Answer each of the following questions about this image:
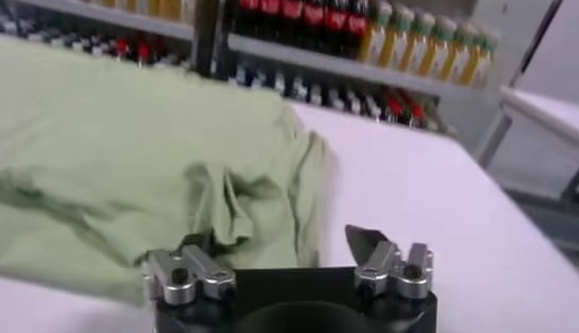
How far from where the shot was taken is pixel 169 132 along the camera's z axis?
0.350 metres

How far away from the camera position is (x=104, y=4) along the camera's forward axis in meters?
1.108

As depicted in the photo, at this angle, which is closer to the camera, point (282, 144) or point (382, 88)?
point (282, 144)

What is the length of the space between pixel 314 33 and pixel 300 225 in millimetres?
1010

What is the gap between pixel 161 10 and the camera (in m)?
1.127

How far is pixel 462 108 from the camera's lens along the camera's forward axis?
58.03 inches

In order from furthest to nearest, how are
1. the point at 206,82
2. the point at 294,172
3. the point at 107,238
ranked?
the point at 206,82 → the point at 294,172 → the point at 107,238

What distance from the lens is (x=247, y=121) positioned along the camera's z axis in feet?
1.358

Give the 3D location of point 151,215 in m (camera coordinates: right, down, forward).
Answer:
(-0.096, 0.034, 0.242)

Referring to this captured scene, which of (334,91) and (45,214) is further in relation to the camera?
(334,91)

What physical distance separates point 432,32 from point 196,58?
2.516 feet

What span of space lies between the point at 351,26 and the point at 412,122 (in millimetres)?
393

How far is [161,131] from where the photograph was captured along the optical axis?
34.8cm

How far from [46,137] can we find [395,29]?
1098 mm

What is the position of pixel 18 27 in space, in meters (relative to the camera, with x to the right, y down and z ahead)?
(-0.924, -0.474, 1.157)

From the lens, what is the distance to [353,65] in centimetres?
116.8

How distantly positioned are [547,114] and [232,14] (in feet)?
2.991

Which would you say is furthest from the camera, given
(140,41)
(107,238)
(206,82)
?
(140,41)

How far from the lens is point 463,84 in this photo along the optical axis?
1211 millimetres

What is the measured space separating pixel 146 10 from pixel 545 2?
1.204 meters

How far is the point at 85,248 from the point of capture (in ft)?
0.681

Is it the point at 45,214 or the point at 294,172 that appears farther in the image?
the point at 294,172

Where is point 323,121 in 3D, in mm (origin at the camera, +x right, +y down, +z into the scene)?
(45, -60, 474)
